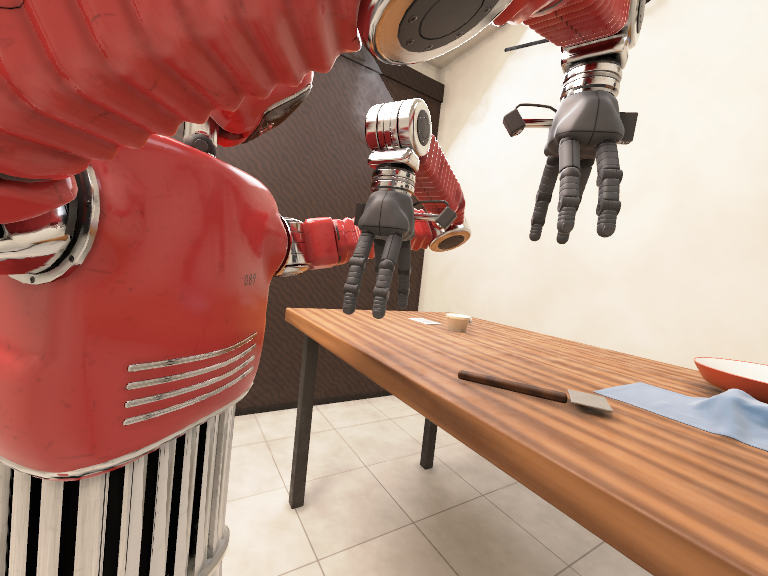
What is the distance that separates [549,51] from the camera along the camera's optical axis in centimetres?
181.3

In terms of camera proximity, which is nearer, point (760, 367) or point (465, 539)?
point (760, 367)

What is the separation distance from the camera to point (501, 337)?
1121 millimetres

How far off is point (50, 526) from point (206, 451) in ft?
0.52

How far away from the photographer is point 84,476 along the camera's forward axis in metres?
0.32

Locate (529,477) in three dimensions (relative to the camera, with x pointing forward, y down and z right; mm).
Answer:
(384, 220, 169)

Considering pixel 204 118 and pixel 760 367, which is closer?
pixel 204 118

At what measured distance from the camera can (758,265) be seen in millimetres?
1111

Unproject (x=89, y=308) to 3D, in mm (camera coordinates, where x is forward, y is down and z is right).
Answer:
(291, 18, -259)

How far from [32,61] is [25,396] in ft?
0.89

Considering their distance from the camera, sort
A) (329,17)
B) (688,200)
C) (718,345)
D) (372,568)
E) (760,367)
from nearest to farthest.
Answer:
1. (329,17)
2. (760,367)
3. (372,568)
4. (718,345)
5. (688,200)

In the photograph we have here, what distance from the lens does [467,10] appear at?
179 mm

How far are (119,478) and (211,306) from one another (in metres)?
0.21

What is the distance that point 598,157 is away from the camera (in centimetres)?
35.0

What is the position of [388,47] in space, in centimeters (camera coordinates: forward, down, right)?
(18.8, -13.7, 0.3)

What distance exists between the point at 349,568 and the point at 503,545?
589mm

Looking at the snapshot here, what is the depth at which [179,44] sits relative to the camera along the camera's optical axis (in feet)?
0.48

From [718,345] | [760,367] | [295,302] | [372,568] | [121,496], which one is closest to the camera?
[121,496]

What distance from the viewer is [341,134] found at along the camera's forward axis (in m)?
2.18

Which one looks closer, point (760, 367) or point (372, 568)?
point (760, 367)

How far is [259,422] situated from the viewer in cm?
197.6

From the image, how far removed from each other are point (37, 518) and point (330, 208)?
200.3cm

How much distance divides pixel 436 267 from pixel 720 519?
224.3 cm
